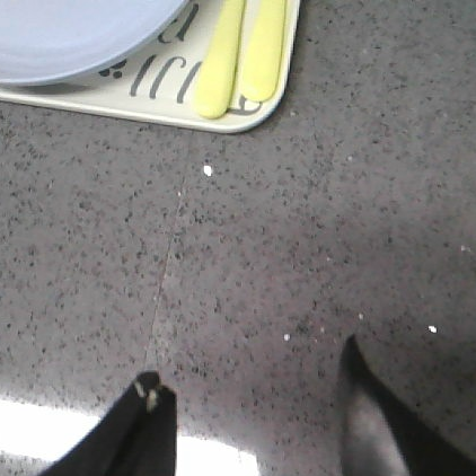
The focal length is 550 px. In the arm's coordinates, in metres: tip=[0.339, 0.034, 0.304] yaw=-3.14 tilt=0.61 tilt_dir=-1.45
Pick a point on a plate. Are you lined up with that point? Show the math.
Plate: at (5, 42)
Going straight down, the gripper lands at: (282, 401)
Error right in the image ≈ -0.166 m
Error up in the image ≈ 0.222 m
Image right, in the arm's axes = (cos(yaw), sin(yaw)) = (cos(-3.14), sin(-3.14)) = (-1.000, -0.002)
Image up, in the arm's axes = (-sin(yaw), cos(yaw)) = (0.002, -1.000)
Move = error right × image right + error up × image up = -0.166 × (-1.000, -0.002) + 0.222 × (0.002, -1.000) = (0.166, -0.222) m
Goal = tip + move = (0.339, 0.034) + (0.166, -0.222) = (0.505, -0.188) m
Length of the move = √(0.166² + (-0.222)²) = 0.277 m
Lined up (within 0.02 m)? 0.277 ≥ 0.02, so no
